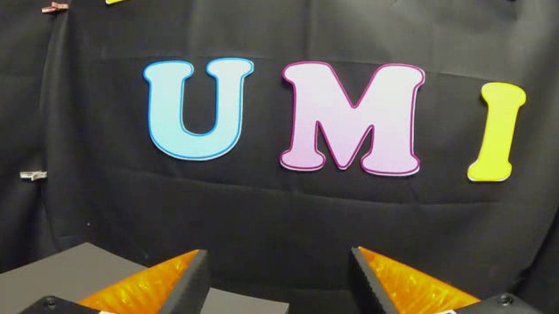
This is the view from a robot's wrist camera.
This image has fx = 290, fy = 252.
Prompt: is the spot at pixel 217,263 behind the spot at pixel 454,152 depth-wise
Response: yes

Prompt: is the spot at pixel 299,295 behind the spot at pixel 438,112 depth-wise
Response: yes

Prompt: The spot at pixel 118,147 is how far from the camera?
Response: 80.2 centimeters from the camera.

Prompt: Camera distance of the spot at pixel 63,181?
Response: 81.4 centimeters, roughly.

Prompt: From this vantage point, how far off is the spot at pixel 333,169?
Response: It's roughly 72.5 centimeters from the lens.

